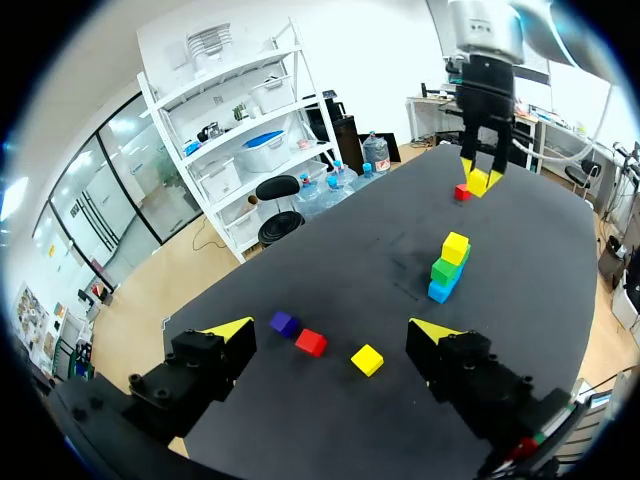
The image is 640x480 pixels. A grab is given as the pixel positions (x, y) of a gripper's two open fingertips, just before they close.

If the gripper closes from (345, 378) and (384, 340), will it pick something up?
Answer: Yes

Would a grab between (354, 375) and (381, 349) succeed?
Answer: Yes

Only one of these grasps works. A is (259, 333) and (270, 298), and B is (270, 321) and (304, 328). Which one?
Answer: B

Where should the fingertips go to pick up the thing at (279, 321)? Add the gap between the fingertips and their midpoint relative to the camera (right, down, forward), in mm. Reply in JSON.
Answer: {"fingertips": [[276, 310], [296, 345]], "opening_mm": 82, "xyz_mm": [-74, 138, 327]}

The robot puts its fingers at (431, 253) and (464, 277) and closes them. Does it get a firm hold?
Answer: Yes

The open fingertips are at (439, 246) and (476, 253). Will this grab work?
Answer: Yes

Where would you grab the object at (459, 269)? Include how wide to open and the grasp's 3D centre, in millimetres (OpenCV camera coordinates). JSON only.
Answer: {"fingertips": [[437, 251], [467, 267]], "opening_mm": 54, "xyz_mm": [179, 22, 271]}

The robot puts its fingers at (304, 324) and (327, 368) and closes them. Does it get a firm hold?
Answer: Yes

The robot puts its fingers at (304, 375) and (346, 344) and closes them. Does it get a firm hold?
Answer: No

